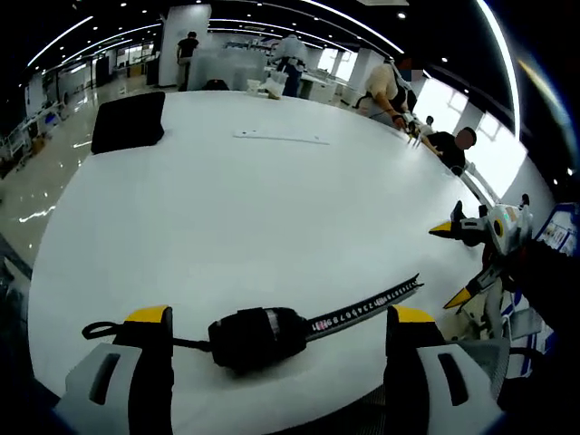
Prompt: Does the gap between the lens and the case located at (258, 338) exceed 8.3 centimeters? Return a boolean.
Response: true

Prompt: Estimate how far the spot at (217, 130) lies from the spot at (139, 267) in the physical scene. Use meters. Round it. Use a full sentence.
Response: The vector from the spot at (139, 267) to the spot at (217, 130) has a length of 0.41 meters.

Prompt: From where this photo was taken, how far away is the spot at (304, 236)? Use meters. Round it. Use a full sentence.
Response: The spot at (304, 236) lies at roughly 0.30 meters from the camera.

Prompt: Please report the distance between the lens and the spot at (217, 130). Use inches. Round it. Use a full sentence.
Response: The estimated depth of the spot at (217, 130) from the camera is 18 inches.

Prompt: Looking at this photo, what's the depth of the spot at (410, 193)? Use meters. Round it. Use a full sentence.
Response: From where the picture was taken, the spot at (410, 193) is about 0.51 meters away.

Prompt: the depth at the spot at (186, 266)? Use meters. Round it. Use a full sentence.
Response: In this image, the depth of the spot at (186, 266) is roughly 0.22 meters.

